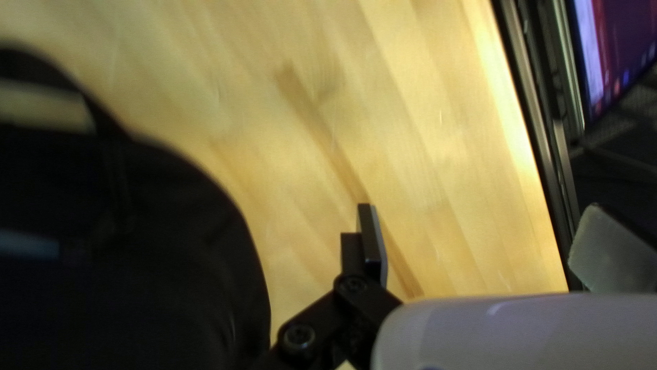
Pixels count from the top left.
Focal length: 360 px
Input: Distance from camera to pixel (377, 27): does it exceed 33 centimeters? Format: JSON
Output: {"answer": false}
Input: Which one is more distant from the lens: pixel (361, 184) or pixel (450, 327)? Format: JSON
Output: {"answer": "pixel (361, 184)"}
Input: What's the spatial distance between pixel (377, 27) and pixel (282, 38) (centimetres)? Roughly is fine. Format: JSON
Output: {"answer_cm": 6}
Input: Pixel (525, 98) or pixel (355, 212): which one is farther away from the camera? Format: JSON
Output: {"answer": "pixel (355, 212)"}
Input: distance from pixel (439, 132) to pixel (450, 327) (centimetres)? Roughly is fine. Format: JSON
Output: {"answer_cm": 22}
